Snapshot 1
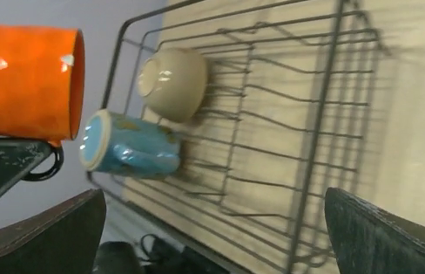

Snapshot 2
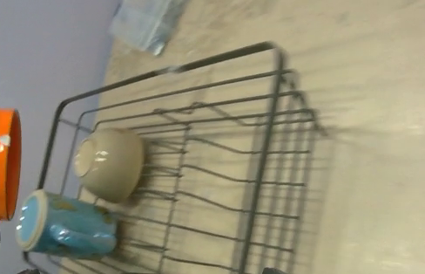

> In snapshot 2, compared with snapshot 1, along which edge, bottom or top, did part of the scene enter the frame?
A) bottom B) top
B
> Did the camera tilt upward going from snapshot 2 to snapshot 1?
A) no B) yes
A
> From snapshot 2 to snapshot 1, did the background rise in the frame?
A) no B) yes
B
